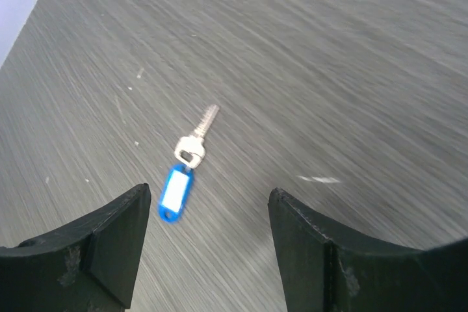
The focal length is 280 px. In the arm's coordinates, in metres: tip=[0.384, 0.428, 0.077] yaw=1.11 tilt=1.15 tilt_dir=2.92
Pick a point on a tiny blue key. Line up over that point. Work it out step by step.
Tiny blue key: at (179, 181)
Where the gripper would land: (245, 200)
Gap right in the image ≈ -0.053 m
Gap up in the image ≈ 0.016 m
Image right, in the arm's axes = (cos(yaw), sin(yaw)) = (cos(1.11), sin(1.11)) = (0.445, 0.896)
Image up, in the arm's axes = (-sin(yaw), cos(yaw)) = (-0.896, 0.445)
Move = gap right × image right + gap up × image up = -0.053 × (0.445, 0.896) + 0.016 × (-0.896, 0.445) = (-0.038, -0.040) m
Target = tip + move = (0.384, 0.428) + (-0.038, -0.040) = (0.346, 0.388) m
Distance to move = √((-0.038)² + (-0.040)²) = 0.055 m
Already lined up (within 0.02 m)? 0.055 ≥ 0.02, so no
